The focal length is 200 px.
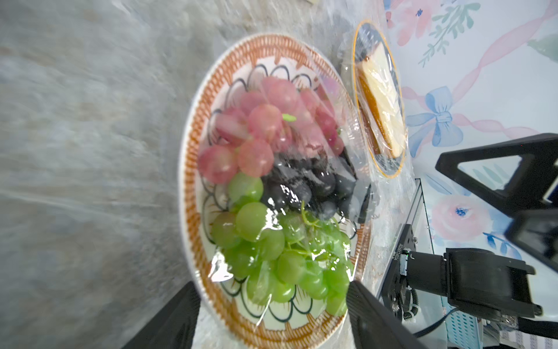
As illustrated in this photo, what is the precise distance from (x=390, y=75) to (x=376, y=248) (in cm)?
25.3

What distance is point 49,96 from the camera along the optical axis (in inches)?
3.22

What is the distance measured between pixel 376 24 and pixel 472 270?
0.442m

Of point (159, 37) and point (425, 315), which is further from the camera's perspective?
point (425, 315)

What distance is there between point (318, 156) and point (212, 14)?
0.120 meters

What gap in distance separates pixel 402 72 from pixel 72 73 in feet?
2.121

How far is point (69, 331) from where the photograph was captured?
80mm

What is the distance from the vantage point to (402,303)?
336 millimetres

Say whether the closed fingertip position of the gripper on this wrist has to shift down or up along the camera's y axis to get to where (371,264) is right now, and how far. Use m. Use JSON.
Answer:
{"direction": "down", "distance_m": 0.071}

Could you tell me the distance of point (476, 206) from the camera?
511 mm

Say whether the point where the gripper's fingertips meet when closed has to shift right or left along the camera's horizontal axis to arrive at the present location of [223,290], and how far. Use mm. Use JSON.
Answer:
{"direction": "left", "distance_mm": 23}

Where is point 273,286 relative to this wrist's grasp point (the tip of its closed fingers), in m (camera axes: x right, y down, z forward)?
(-0.001, 0.005, 0.011)

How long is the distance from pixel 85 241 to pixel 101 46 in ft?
0.285

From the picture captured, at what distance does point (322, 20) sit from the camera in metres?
0.247

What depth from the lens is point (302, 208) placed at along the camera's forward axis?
0.382 ft

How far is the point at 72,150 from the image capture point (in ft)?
0.279

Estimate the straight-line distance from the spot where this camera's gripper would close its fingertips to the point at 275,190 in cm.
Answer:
4.5

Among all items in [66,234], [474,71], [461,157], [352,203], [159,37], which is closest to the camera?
[66,234]

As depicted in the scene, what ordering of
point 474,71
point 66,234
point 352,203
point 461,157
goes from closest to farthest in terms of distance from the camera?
point 66,234 < point 352,203 < point 461,157 < point 474,71

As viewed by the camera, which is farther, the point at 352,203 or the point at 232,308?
the point at 352,203

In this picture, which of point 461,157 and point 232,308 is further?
point 461,157

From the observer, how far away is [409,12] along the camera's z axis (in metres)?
0.467

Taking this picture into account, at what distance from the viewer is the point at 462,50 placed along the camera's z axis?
0.439 meters

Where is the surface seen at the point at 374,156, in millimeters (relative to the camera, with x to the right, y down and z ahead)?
(122, -24, 240)

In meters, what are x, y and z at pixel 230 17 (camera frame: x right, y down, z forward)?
(-0.034, -0.115, 0.150)

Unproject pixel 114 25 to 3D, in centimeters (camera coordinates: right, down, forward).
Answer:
(-8.1, -7.2, 9.9)
